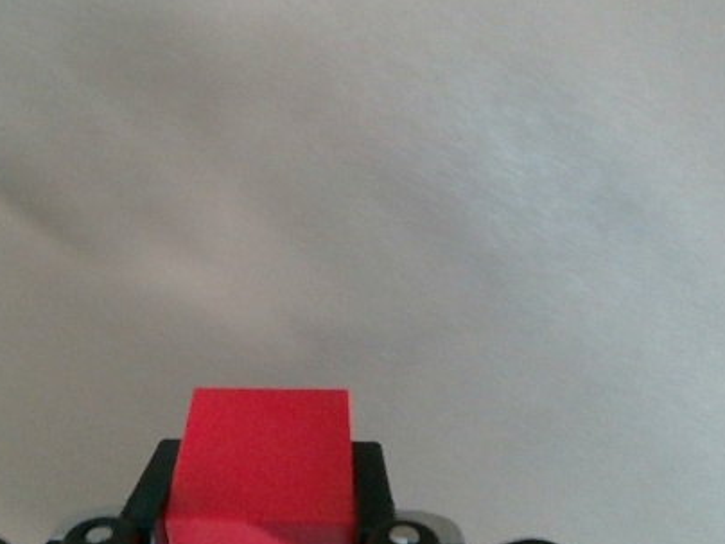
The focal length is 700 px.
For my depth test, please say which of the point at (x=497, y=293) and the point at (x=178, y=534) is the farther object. the point at (x=497, y=293)
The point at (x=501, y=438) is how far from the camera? 10.7 inches
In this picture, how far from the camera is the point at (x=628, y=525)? 12.0 inches
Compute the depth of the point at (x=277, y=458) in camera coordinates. 5.3 inches
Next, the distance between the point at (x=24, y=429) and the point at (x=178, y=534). 5.8 inches
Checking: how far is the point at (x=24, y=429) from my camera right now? 9.5 inches
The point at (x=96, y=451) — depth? 9.9 inches
